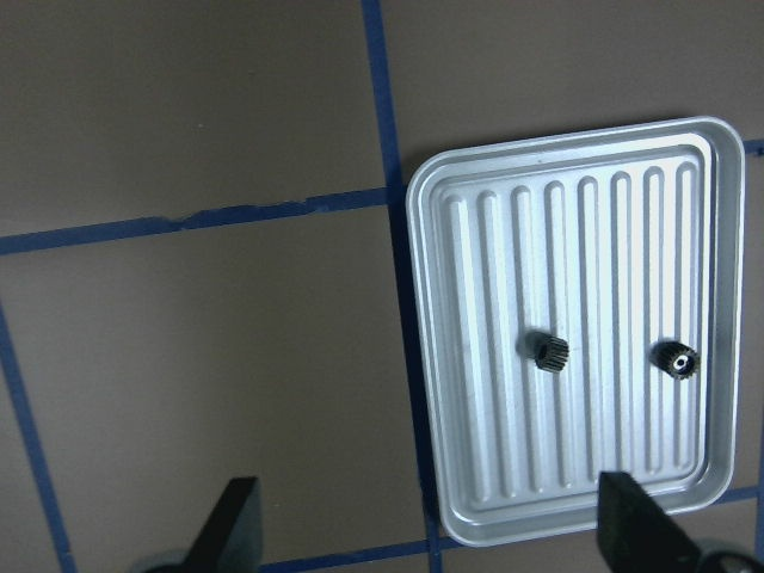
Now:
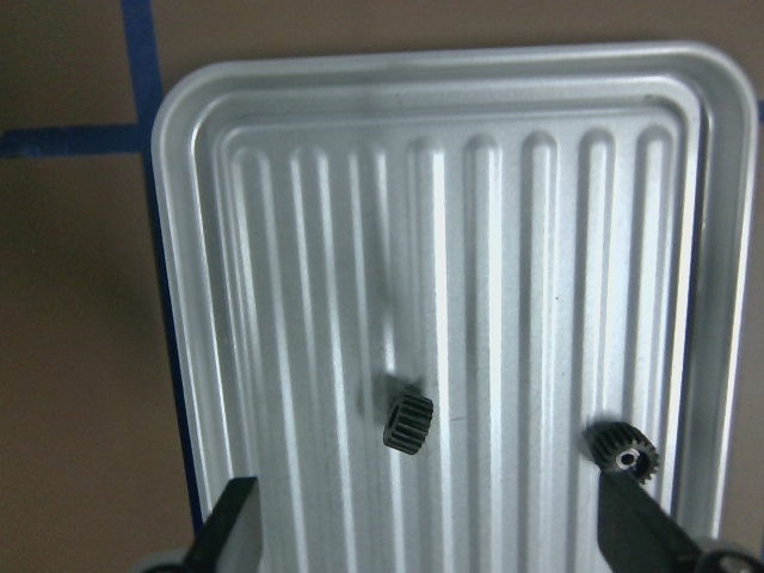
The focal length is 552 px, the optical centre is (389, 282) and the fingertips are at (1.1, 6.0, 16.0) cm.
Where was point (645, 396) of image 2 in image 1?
[688, 324]
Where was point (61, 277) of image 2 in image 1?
[341, 284]
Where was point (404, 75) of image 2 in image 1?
[542, 147]
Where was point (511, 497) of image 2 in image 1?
[610, 395]
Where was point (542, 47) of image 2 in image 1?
[622, 126]
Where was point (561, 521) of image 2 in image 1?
[640, 407]
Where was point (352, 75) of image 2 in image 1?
[515, 150]
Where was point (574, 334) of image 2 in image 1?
[644, 290]
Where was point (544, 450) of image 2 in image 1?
[629, 363]
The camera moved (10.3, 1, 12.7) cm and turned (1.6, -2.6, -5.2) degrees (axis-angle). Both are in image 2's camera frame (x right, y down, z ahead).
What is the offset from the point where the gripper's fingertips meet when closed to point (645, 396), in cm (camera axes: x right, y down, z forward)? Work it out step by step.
Same point in image 1: (688, 324)
Lens distortion: small
Without the rotation = (688, 324) rotated by (-1.6, 2.6, 5.2) degrees = (716, 370)
Disparity in x = 716 - 645 = 71 px
Pixels from centre = 716 - 389 = 327 px
Depth = (focal length * move right - pixels from centre * move ahead) / disparity = (552 * 10.3 - 327 * 12.7) / 71 = (5685.6 - 4152.9) / 71 = 1532.7 / 71 = 21.6 cm
Right of the camera = (x - centre x) * depth / focal length = (645 - 389) * 21.6 / 552 = 10.0 cm
Down from the camera = (y - centre y) * depth / focal length = (396 - 282) * 21.6 / 552 = 4.5 cm
Offset = (right, down, depth) - fingertips = (10.0, 4.5, 21.6) - (1.1, 6.0, 16.0) = (8.9, -1.5, 5.6) cm
Between the fingers? no
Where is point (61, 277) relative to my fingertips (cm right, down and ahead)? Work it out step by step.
Same point in image 1: (341, 284)
Lens distortion: small
Without the rotation = (341, 284) rotated by (-1.6, 2.6, 5.2) degrees = (365, 296)
Disparity in x = 365 - 61 = 304 px
Pixels from centre = 365 - 389 = -24 px
Depth = (focal length * move right - pixels from centre * move ahead) / disparity = (552 * 10.3 - (-24) * 12.7) / 304 = (5685.6 - (-304.8)) / 304 = 5990.4 / 304 = 19.7 cm
Right of the camera = (x - centre x) * depth / focal length = (61 - 389) * 19.7 / 552 = -11.7 cm
Down from the camera = (y - centre y) * depth / focal length = (277 - 282) * 19.7 / 552 = -0.2 cm
Offset = (right, down, depth) - fingertips = (-11.7, -0.2, 19.7) - (1.1, 6.0, 16.0) = (-12.8, -6.2, 3.7) cm
Between the fingers? no
